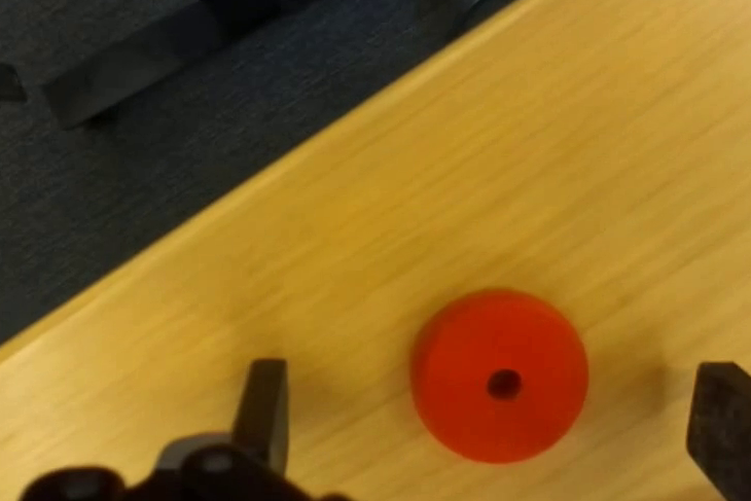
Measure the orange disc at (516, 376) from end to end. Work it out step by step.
Physical span: about 3.6 cm
Edges: (412, 376), (587, 376)
Apparent span = 587 - 412 = 175 px
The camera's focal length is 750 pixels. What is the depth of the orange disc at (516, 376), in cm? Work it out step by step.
Distance from the camera = focal length * physical span / apparent span = 750 * 3.6 / 175 = 15.4 cm
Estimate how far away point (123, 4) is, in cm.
95.7
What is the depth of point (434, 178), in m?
0.157
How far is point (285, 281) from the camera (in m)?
0.160
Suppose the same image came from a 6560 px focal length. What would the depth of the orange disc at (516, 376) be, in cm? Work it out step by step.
Distance from the camera = focal length * physical span / apparent span = 6560 * 3.6 / 175 = 134.9 cm
